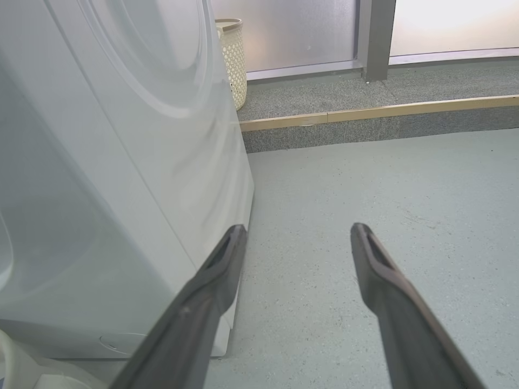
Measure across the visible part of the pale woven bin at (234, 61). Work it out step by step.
True size: about 26.1 cm
Edges: (228, 19), (241, 105)
Size in the image = sqrt((241 - 228)^2 + (105 - 19)^2) = 87 px
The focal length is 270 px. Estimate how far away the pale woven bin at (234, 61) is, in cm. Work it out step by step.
Depth = focal length * true size / size in the image = 270 * 26.1 / 87 = 81.0 cm
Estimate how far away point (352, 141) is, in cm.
94.2
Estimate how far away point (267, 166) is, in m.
0.88
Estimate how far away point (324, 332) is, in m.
0.47
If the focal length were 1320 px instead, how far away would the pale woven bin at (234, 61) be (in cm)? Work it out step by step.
Depth = focal length * true size / size in the image = 1320 * 26.1 / 87 = 396.0 cm
